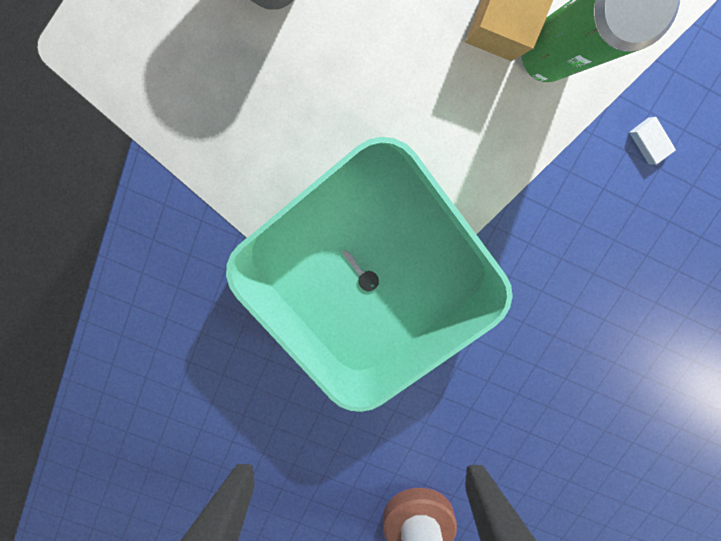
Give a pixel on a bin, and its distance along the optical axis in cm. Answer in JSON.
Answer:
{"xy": [388, 241], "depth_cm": 43.4}

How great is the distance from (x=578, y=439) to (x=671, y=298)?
0.194m

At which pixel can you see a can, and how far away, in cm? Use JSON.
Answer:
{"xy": [596, 34], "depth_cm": 27.1}

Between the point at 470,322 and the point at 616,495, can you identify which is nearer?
the point at 470,322

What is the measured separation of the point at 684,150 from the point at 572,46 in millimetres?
204

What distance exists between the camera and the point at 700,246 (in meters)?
0.438

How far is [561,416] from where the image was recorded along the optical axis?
49.4 cm

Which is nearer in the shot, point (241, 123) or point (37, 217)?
point (241, 123)

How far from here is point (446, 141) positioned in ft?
1.345

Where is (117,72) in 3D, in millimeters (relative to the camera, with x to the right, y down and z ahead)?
(-227, -185, 394)

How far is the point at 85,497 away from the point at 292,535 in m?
0.264

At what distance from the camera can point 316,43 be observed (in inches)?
15.23

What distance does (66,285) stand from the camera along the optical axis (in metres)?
1.277

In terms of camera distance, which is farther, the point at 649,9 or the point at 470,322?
the point at 470,322

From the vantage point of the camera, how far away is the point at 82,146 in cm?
116.8

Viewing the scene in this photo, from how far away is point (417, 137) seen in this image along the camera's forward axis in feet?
1.342

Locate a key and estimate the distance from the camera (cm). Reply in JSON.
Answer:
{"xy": [364, 276], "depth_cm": 44.1}

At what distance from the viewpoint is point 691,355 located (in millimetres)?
472

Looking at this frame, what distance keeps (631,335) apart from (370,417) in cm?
30.7

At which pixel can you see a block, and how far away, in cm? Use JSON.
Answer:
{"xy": [508, 26], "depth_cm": 33.7}

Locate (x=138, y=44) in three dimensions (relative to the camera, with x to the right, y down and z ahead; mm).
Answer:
(-204, -208, 388)
